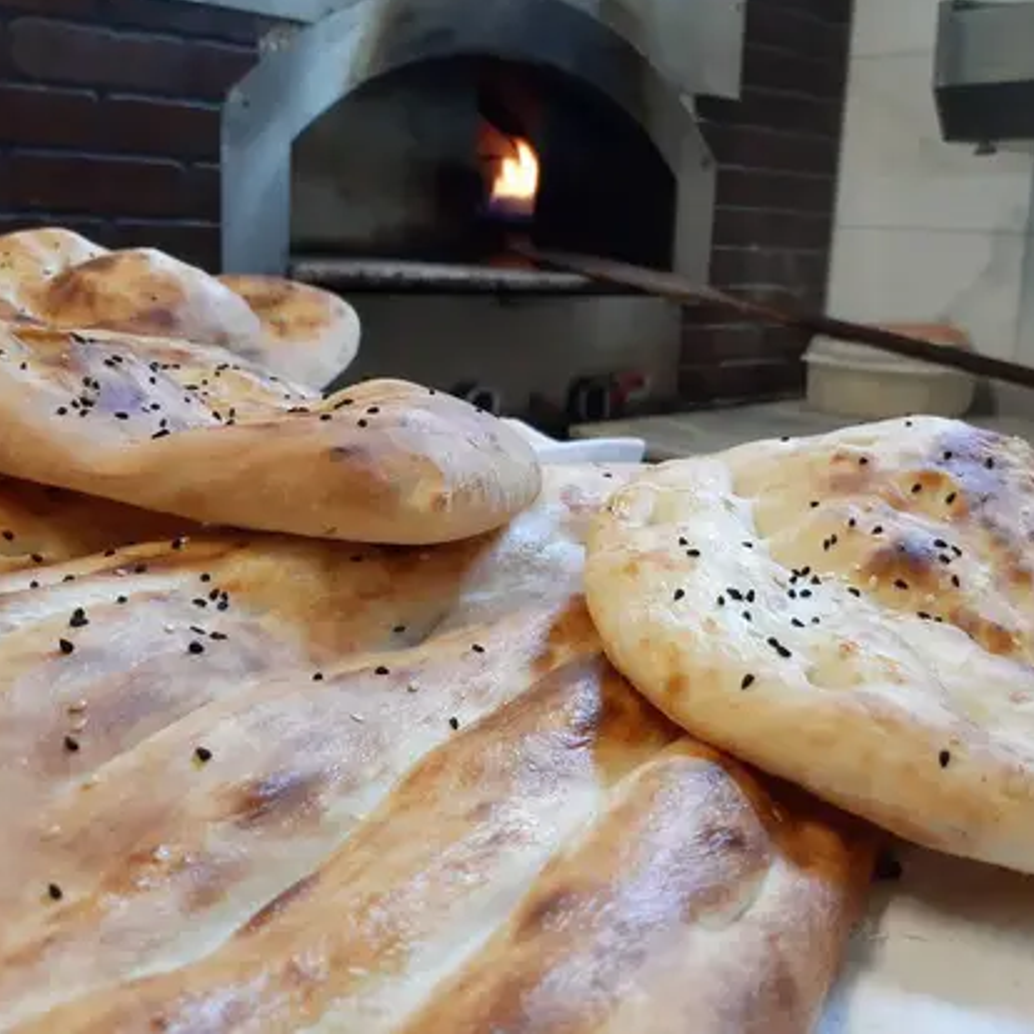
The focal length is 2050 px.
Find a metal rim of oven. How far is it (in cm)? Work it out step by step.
Location: (430, 38)
Endpoints: (226, 113), (680, 93)
Size in the image = √((680 - 226)² + (113 - 93)²) = 454 px
Real size ≈ 69.0 cm
Depth = focal length × real size / size in the image = 2050 × 69.0 / 454 = 311.6 cm
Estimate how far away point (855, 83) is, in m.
4.091
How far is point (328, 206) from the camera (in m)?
3.329
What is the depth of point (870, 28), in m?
4.056
